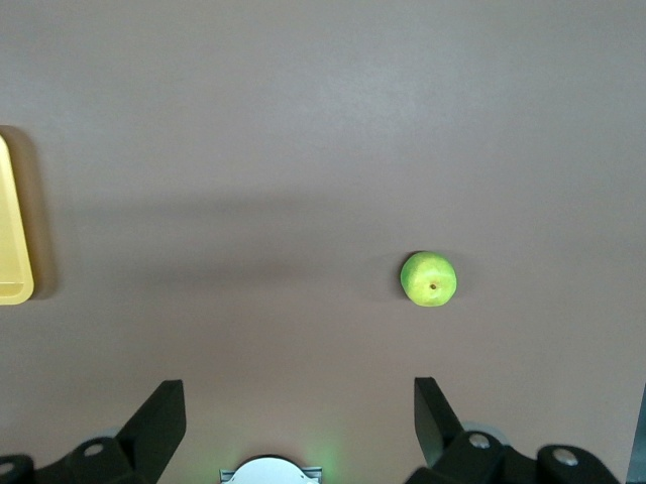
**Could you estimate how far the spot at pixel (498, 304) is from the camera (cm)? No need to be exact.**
65 cm.

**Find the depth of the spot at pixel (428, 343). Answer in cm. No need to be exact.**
66 cm.

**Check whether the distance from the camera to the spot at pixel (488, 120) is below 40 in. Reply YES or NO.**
YES.

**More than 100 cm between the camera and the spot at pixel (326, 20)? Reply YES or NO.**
NO.

